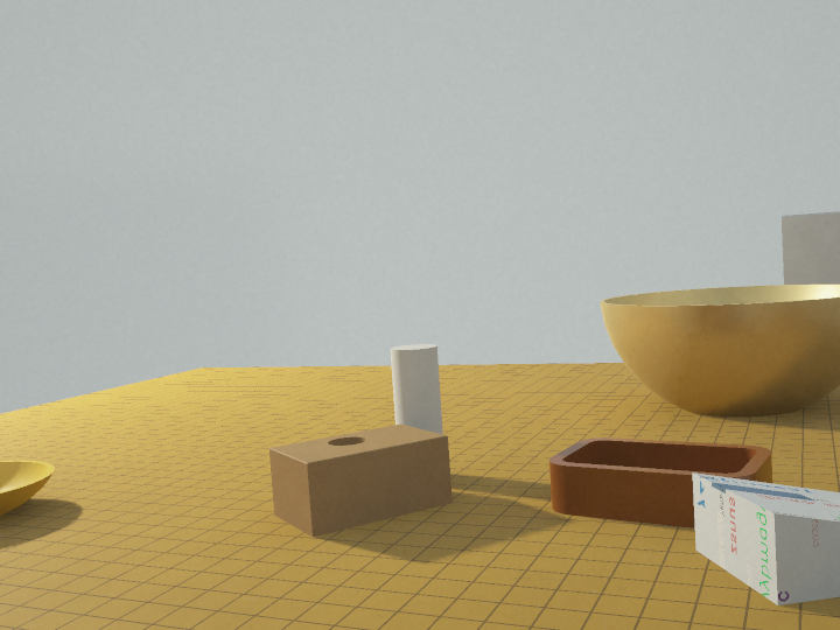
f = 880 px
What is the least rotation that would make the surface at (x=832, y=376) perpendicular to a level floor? 39°
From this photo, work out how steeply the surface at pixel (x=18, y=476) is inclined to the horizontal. 43°
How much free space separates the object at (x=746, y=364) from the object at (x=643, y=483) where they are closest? 5.5 inches
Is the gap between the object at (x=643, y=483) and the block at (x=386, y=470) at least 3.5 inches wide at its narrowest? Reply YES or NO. NO
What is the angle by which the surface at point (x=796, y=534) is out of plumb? 0°
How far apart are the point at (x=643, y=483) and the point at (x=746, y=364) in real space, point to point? 8.3 inches
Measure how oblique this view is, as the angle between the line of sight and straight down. 86°
